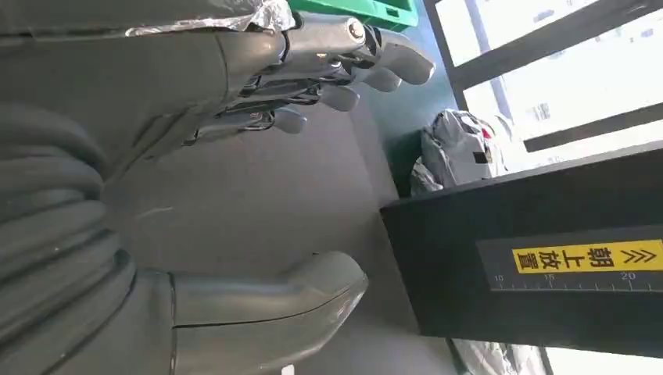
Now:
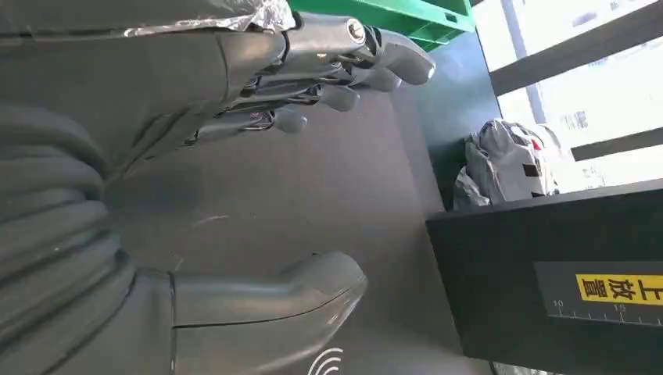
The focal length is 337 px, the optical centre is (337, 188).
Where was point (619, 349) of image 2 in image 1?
[551, 315]
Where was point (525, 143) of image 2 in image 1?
[475, 131]
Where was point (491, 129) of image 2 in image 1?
[442, 119]
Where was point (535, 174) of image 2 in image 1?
[484, 161]
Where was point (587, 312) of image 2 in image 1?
[523, 284]
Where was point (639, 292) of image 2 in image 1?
[563, 261]
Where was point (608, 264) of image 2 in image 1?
[538, 238]
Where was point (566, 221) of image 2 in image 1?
[501, 201]
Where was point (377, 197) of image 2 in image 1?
[329, 187]
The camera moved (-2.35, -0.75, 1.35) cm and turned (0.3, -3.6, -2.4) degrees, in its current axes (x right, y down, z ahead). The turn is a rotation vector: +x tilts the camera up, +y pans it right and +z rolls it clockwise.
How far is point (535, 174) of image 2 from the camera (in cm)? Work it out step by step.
In image 1: (484, 161)
Lens distortion: small
Without the rotation = (484, 161) rotated by (-0.3, 3.6, 2.4) degrees = (511, 169)
Disparity in x = 511 - 535 = -24 px
Pixels from centre = 511 - 337 = 174 px
Depth = (focal length * move right - pixels from centre * move ahead) / disparity = (337 * (-2.35) - 174 * 1.35) / (-24) = (-791.95 - 234.9) / (-24) = -1026.85 / (-24) = 42.8 cm
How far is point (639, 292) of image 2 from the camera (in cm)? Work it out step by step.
In image 1: (563, 261)
Lens distortion: small
Without the rotation = (563, 261) rotated by (-0.3, 3.6, 2.4) degrees = (592, 277)
Disparity in x = 592 - 639 = -47 px
Pixels from centre = 592 - 337 = 255 px
Depth = (focal length * move right - pixels from centre * move ahead) / disparity = (337 * (-2.35) - 255 * 1.35) / (-47) = (-791.95 - 344.25) / (-47) = -1136.2 / (-47) = 24.2 cm
